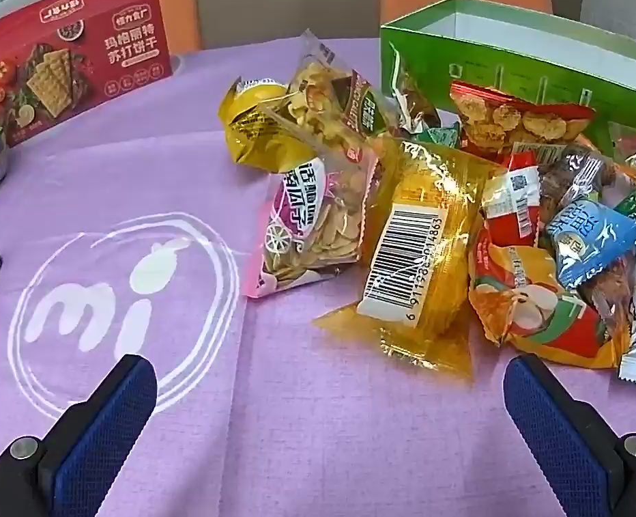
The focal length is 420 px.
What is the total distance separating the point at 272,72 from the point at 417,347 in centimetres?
37.0

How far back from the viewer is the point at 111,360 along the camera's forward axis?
191 mm

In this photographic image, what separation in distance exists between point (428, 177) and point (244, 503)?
158 millimetres

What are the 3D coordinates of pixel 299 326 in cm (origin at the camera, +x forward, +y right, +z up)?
(19.9, -0.9, -3.3)

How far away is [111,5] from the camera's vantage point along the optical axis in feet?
1.226

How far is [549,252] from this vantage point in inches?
7.44

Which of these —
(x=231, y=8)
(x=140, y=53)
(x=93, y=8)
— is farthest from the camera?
(x=231, y=8)

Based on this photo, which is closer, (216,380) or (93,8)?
(216,380)

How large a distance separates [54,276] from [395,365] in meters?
0.215

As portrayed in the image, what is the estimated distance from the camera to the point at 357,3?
766 millimetres

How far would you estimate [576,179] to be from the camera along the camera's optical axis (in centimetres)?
21.0

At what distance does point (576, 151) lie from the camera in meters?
0.213

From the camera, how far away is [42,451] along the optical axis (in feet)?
0.212

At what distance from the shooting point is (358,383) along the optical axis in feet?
0.577

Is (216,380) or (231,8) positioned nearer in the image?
(216,380)

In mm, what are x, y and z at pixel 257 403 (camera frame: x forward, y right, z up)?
(172, -26, -63)

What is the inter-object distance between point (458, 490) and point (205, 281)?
6.37 inches
